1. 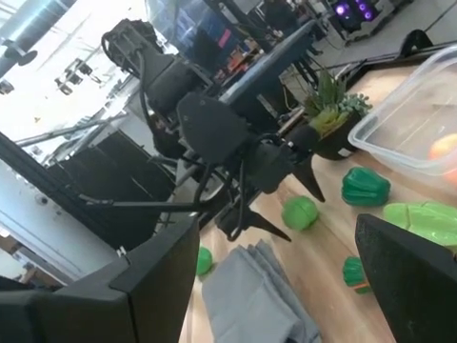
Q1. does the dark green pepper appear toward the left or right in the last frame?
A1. Right

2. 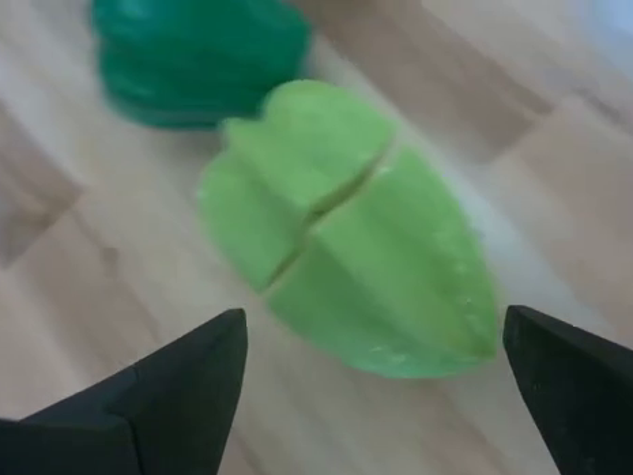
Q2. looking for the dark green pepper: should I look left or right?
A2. Left

